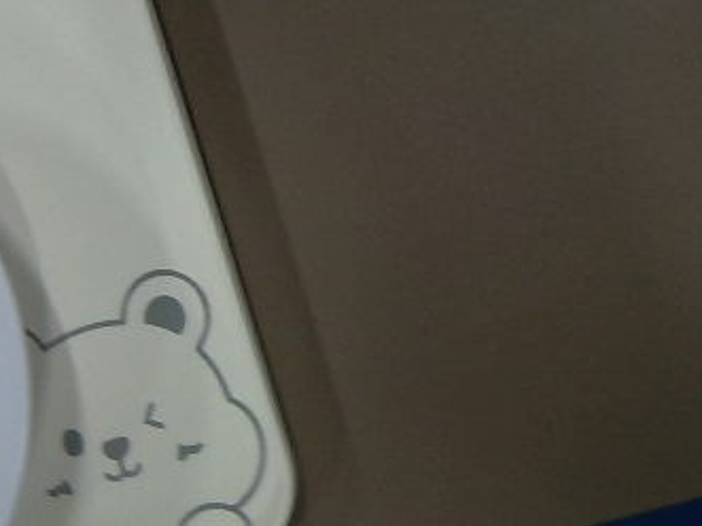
<question>Am I right that the surface at (11, 457) is closer to the camera than the surface at (594, 297), or not?</question>
<answer>no</answer>
<question>Estimate the real-world distance between the surface at (11, 457) and the surface at (43, 130). A rough figure will do.</question>
<answer>The vector from the surface at (11, 457) to the surface at (43, 130) has a length of 13 cm.</answer>
<question>So how far away from us is the surface at (147, 367) in this picture? A rough figure will do.</question>
<answer>The distance from the camera to the surface at (147, 367) is 38 cm.</answer>
<question>distance from camera to the surface at (372, 522)? A rough figure will do.</question>
<answer>Judging by eye, the surface at (372, 522) is 36 cm from the camera.</answer>
